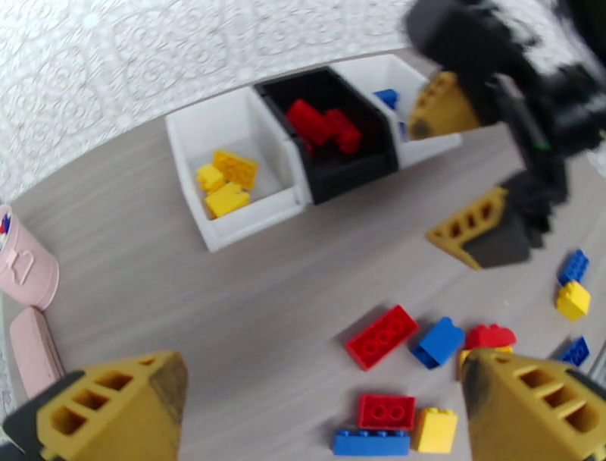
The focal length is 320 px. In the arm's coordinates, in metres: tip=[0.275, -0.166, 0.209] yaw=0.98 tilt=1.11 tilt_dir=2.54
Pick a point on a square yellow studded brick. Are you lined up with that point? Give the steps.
Square yellow studded brick: pixel (434, 433)
Going straight down, the gripper lands at: (311, 404)
Error right in the picture ~ 0.105 m
Error up in the picture ~ -0.038 m
Picture right, in the arm's axes = (cos(yaw), sin(yaw)) = (cos(0.98), sin(0.98)) = (0.557, 0.830)
Picture up, in the arm's axes = (-sin(yaw), cos(yaw)) = (-0.830, 0.557)
Move = error right * picture right + error up * picture up = 0.105 * (0.557, 0.830) + (-0.038) * (-0.830, 0.557) = (0.090, 0.066) m
Goal = tip + move = (0.275, -0.166) + (0.090, 0.066) = (0.365, -0.100) m
Length of the move = sqrt(0.090**2 + 0.066**2) = 0.112 m
Lined up (within 0.02 m)? 0.112 >= 0.02, so no
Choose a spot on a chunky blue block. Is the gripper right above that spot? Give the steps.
Chunky blue block: pixel (350, 442)
Going straight down, the gripper lands at: (311, 404)
Error right in the picture ~ 0.031 m
Error up in the picture ~ -0.037 m
Picture right, in the arm's axes = (cos(yaw), sin(yaw)) = (cos(0.98), sin(0.98)) = (0.557, 0.830)
Picture up, in the arm's axes = (-sin(yaw), cos(yaw)) = (-0.830, 0.557)
Move = error right * picture right + error up * picture up = 0.031 * (0.557, 0.830) + (-0.037) * (-0.830, 0.557) = (0.048, 0.005) m
Goal = tip + move = (0.275, -0.166) + (0.048, 0.005) = (0.323, -0.161) m
Length of the move = sqrt(0.048**2 + 0.005**2) = 0.048 m
Lined up (within 0.02 m)? 0.048 >= 0.02, so no
